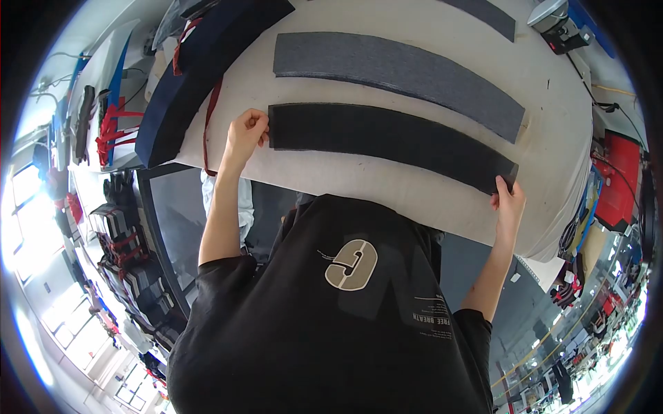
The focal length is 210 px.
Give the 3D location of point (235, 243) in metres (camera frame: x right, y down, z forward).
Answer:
(-0.173, 0.048, 0.353)

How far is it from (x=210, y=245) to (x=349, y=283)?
9.68 inches

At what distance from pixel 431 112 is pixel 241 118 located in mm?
346

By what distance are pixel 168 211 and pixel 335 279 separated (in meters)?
2.073

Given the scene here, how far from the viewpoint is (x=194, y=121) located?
15.66 inches

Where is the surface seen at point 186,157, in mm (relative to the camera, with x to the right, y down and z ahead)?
(-371, -151, 440)

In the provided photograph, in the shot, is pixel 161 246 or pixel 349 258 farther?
pixel 161 246

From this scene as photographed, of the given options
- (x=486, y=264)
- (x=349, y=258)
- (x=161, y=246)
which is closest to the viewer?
(x=349, y=258)

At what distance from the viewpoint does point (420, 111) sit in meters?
0.328

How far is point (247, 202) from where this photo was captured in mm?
1267

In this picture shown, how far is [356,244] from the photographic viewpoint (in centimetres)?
31.0

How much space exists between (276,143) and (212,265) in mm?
252

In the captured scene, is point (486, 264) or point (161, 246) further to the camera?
point (161, 246)

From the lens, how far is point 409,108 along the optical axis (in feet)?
1.089

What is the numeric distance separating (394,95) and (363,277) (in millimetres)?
317

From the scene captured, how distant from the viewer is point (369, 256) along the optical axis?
29.3 cm

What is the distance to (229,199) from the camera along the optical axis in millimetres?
336

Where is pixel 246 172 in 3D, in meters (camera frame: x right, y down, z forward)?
(-0.187, -0.098, 0.438)

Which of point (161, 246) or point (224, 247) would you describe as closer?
point (224, 247)

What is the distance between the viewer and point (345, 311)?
0.694ft

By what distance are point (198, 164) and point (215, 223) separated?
0.719 ft

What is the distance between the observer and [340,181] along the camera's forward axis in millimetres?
414

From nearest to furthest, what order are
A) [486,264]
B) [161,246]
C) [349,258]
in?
[349,258], [486,264], [161,246]
